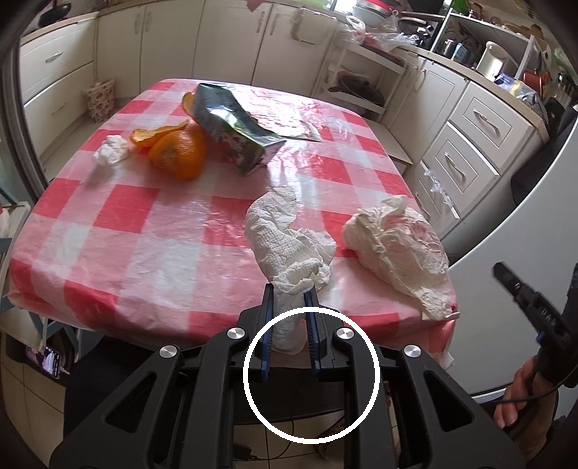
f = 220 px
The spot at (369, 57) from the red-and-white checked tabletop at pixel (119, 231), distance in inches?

47.1 in.

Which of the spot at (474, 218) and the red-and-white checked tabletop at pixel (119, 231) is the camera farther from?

The spot at (474, 218).

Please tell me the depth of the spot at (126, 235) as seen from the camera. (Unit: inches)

5.8 in.

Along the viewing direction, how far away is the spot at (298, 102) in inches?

16.3 in.

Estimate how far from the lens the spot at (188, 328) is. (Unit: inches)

4.8 in.

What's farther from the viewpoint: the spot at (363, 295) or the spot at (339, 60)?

The spot at (339, 60).

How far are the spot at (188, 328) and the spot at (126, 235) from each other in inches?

3.7 in.

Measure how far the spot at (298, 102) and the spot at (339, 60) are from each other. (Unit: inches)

28.8 in.

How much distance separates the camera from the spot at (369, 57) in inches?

30.6 in.

